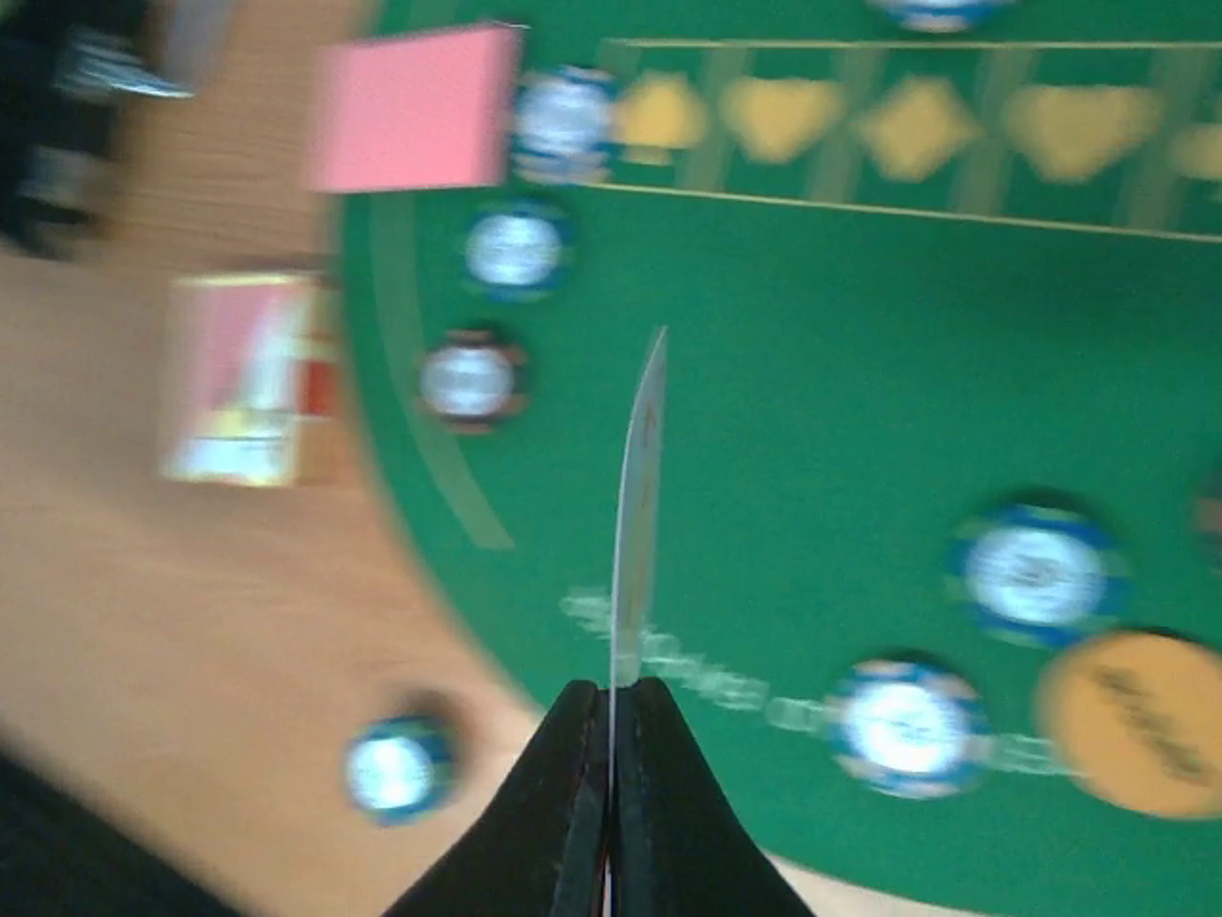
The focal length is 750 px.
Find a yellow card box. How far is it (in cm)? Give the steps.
Location: (249, 421)
Edge pixels: (249, 272), (249, 486)
Size in the image = 486 - 272 = 214 px
Physical size ≈ 9.4 cm
Depth = focal length * physical size / size in the image = 750 * 9.4 / 214 = 32.9 cm
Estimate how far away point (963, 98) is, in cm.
23.3
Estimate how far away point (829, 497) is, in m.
0.244
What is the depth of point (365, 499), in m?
0.319
